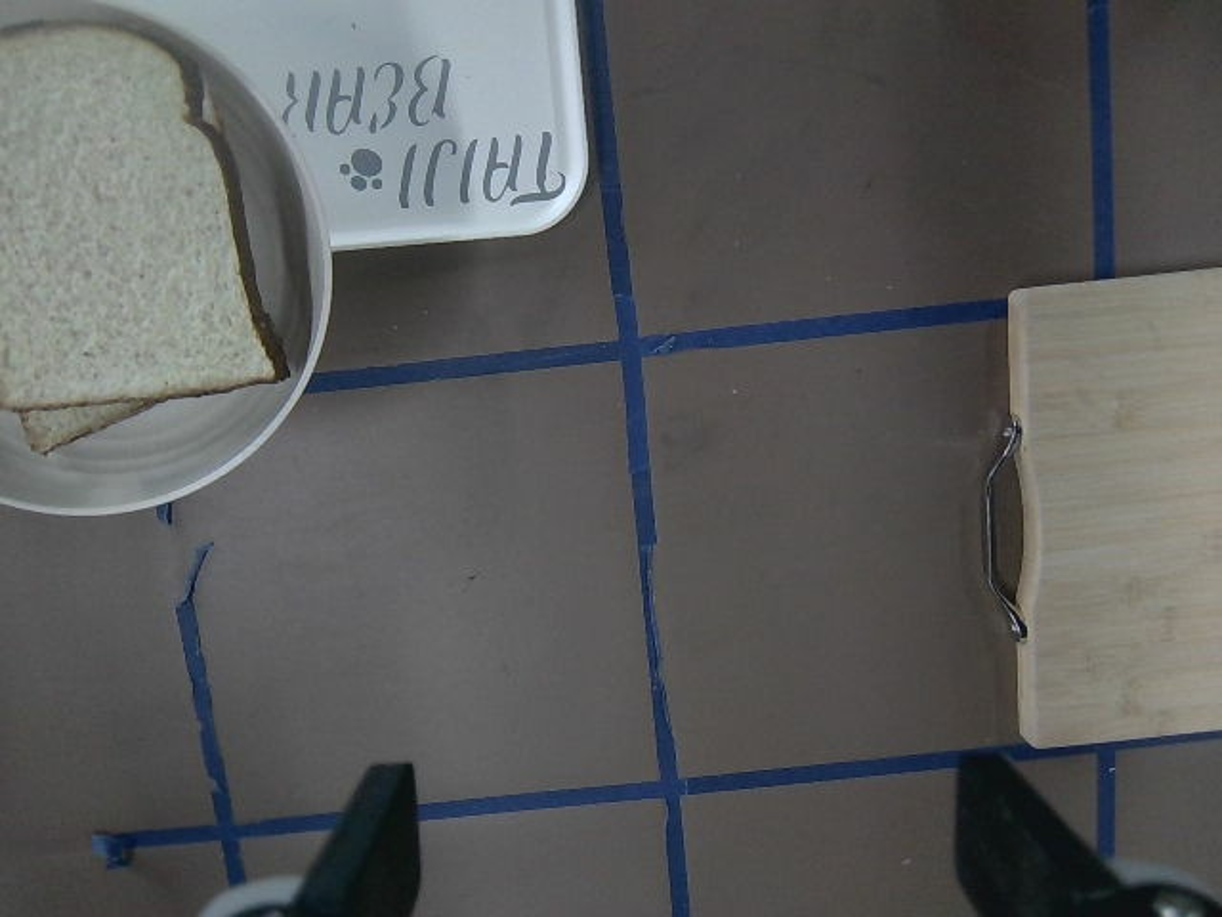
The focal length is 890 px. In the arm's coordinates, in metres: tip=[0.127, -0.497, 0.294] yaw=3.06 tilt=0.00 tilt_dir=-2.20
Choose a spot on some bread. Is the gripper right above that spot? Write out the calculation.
Bread: pixel (128, 295)
Where the gripper would land: (638, 509)
Gap right in the image ≈ -0.175 m
Gap up in the image ≈ 0.101 m
Image right, in the arm's axes = (cos(yaw), sin(yaw)) = (cos(3.06), sin(3.06)) = (-0.997, 0.082)
Image up, in the arm's axes = (-sin(yaw), cos(yaw)) = (-0.082, -0.997)
Move = gap right × image right + gap up × image up = -0.175 × (-0.997, 0.082) + 0.101 × (-0.082, -0.997) = (0.166, -0.115) m
Target = tip + move = (0.127, -0.497) + (0.166, -0.115) = (0.293, -0.612) m
Distance to move = √(0.166² + (-0.115)²) = 0.202 m
Lined up (within 0.02 m)? 0.202 ≥ 0.02, so no
